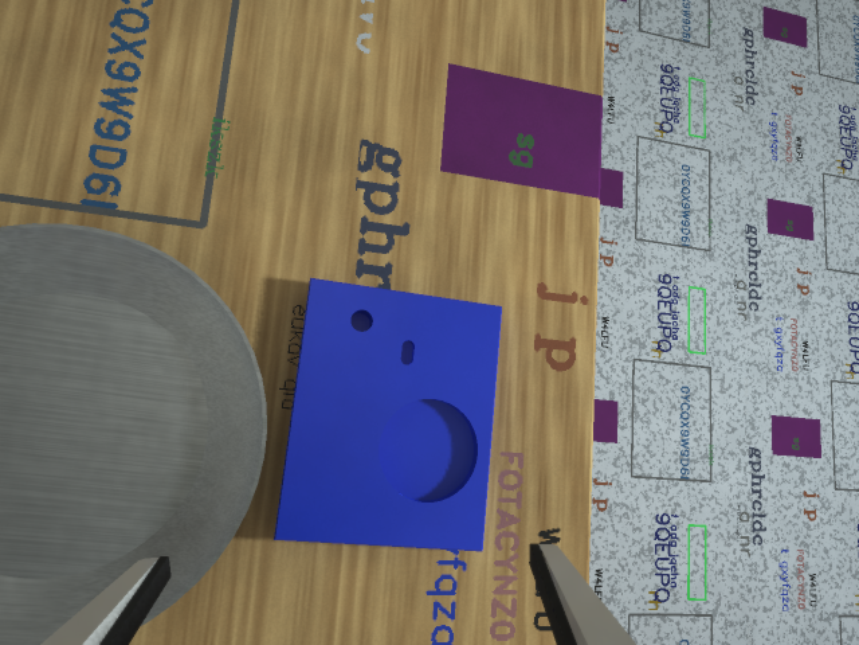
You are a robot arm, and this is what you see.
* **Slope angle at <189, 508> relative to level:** 30 degrees
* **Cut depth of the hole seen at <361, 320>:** 0.8 centimeters
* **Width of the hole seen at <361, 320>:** 0.8 centimeters
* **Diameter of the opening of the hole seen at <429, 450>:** 3.7 centimeters
